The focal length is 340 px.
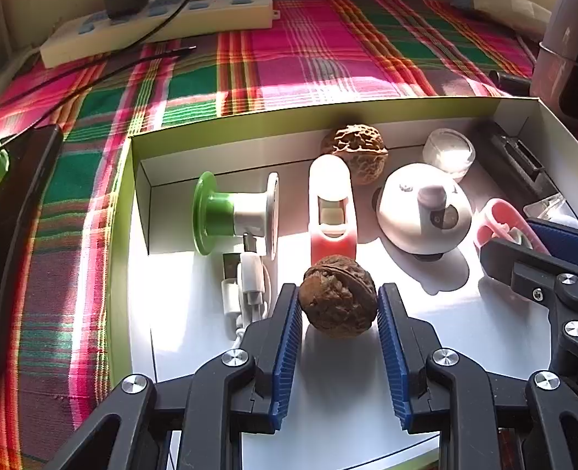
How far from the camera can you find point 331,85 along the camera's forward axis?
21.5 centimetres

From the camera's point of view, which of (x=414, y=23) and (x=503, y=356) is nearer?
(x=503, y=356)

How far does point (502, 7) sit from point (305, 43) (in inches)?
11.27

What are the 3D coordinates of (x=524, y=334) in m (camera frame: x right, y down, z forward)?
(0.102, 0.047, 0.118)

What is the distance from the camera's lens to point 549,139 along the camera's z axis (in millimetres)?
160

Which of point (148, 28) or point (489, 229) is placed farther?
point (148, 28)

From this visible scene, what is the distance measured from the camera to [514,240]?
0.417 feet

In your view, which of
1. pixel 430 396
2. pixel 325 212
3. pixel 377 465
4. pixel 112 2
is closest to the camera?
pixel 430 396

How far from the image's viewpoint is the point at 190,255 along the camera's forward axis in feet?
0.468

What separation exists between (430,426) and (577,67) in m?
0.256

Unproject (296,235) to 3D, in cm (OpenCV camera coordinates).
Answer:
(0.3, 0.0, 14.8)

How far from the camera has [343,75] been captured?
0.223 m

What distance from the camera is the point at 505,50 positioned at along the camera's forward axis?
0.929ft

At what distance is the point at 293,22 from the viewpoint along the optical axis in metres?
0.284

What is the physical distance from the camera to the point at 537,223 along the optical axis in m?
0.128

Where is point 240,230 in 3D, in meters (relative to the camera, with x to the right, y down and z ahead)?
(-0.018, -0.002, 0.126)

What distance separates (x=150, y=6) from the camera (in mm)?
268

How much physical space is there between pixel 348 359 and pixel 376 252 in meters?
0.049

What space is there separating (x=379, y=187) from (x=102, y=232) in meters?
0.140

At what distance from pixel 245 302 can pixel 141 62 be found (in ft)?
0.694

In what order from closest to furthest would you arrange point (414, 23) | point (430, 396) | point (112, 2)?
point (430, 396) → point (112, 2) → point (414, 23)

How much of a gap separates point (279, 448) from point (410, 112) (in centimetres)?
16.3

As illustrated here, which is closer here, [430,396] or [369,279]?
[430,396]
